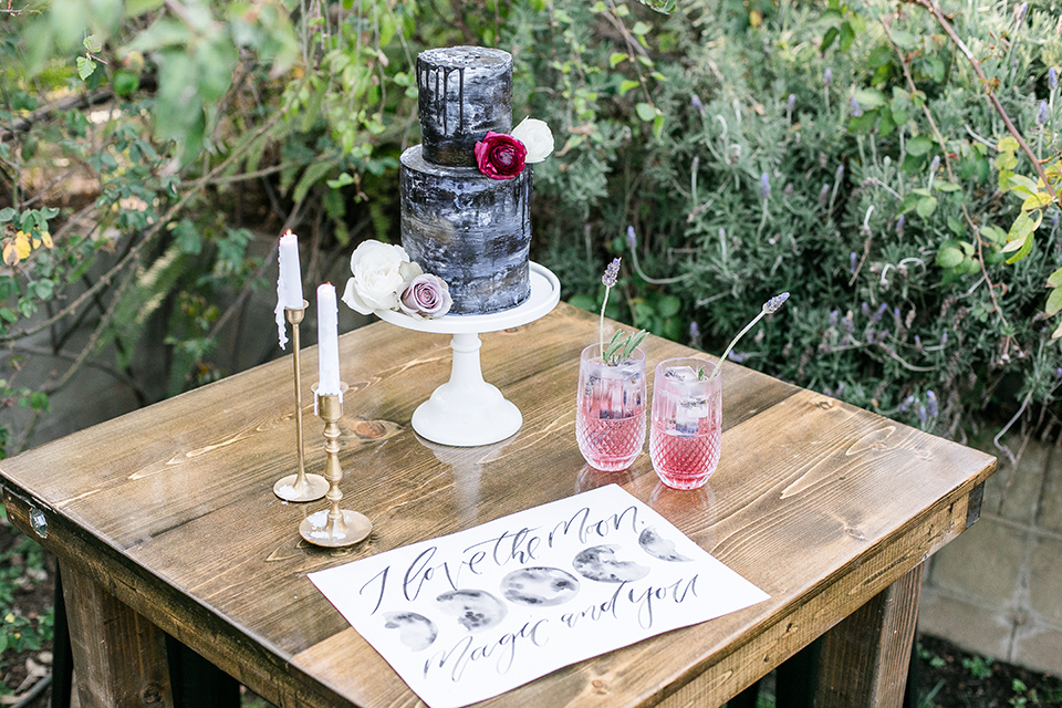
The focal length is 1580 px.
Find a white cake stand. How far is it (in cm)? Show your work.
Position in the image: (467, 384)
Edges: (440, 444), (531, 264)
Span in pixels = √((531 - 440)² + (444 - 264)²) = 202 px
Physical span ≈ 22.7 cm
Depth = focal length · physical span / span in pixels = 1580 · 22.7 / 202 = 177.6 cm
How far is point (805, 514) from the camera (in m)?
1.656
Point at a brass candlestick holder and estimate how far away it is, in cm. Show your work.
Position in the image: (300, 479)
Edges: (295, 309), (302, 499)
Span in pixels = √((302 - 295)² + (499 - 309)²) = 190 px
Physical span ≈ 20.0 cm
Depth = focal length · physical span / span in pixels = 1580 · 20.0 / 190 = 166.3 cm
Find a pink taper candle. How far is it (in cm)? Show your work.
Position in the image: (328, 342)
Edges: (326, 283), (329, 394)
Span in pixels = √((329 - 326)² + (394 - 283)²) = 111 px
Physical span ≈ 10.4 cm
Depth = focal length · physical span / span in pixels = 1580 · 10.4 / 111 = 148.0 cm
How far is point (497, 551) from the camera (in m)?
1.586
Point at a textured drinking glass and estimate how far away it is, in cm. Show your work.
Position in the image: (685, 423)
Edges: (684, 488), (687, 358)
Span in pixels = √((687 - 684)² + (488 - 358)²) = 130 px
Physical span ≈ 13.7 cm
Depth = focal length · physical span / span in pixels = 1580 · 13.7 / 130 = 166.5 cm
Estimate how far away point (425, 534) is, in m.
1.613
